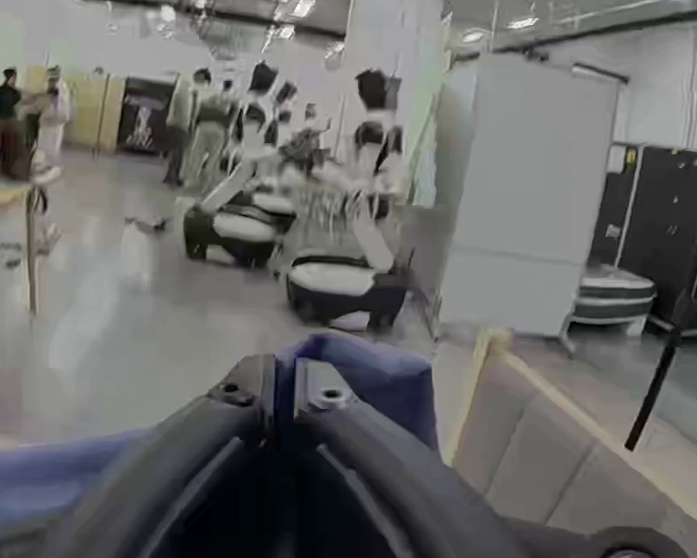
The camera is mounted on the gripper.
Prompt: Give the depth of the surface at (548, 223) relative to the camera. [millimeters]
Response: 2967

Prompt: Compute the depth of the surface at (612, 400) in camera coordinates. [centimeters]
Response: 247.3

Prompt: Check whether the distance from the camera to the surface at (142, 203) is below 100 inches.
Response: no

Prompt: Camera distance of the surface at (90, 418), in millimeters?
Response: 1695

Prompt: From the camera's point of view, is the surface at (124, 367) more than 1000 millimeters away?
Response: yes

